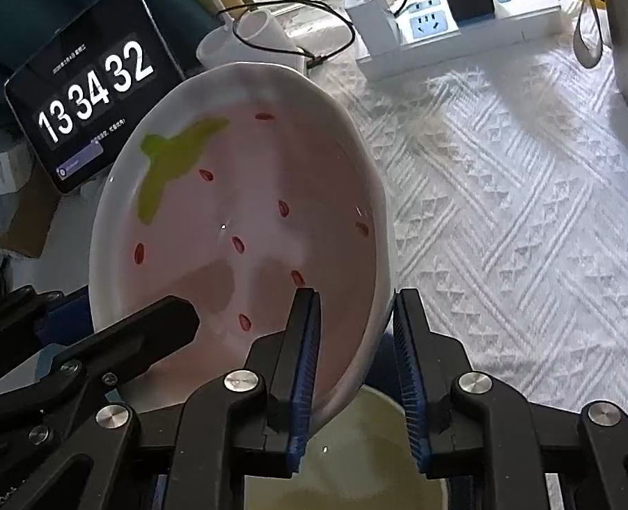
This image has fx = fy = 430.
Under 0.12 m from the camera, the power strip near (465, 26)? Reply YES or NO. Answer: NO
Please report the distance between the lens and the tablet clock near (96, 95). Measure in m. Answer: ~0.432 m
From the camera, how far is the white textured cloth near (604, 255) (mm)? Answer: ~209 mm
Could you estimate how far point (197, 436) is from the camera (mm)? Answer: ~70 mm
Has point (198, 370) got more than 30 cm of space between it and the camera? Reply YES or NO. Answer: NO
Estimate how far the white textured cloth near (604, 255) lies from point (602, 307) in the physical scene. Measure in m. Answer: ~0.032 m
